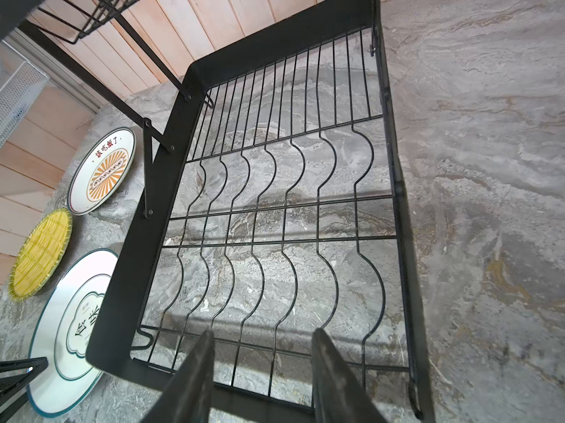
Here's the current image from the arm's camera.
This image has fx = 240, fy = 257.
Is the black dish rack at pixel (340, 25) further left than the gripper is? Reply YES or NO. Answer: NO
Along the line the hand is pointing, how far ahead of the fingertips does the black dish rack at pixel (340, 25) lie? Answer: 33.3 cm
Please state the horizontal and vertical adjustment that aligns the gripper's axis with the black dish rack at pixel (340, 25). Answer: 11.3 cm right; 15.1 cm up
